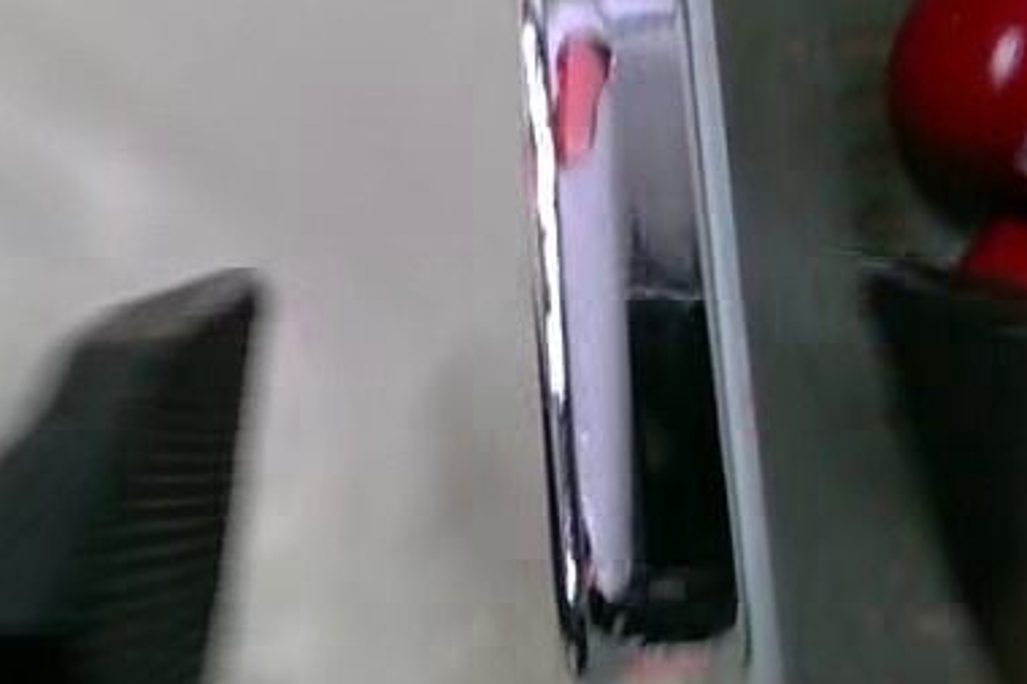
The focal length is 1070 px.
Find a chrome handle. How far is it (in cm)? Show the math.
Pixel: (620, 374)
Edge pixels: (539, 327), (706, 314)
Size in pixels = √((706 − 539)² + (327 − 314)²) = 168 px
Actual size ≈ 1.2 cm
Distance = focal length × actual size ÷ size in pixels = 1070 × 1.2 ÷ 168 = 7.6 cm
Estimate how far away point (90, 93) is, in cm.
13.5
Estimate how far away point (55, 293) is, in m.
0.129
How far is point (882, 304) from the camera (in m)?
0.100
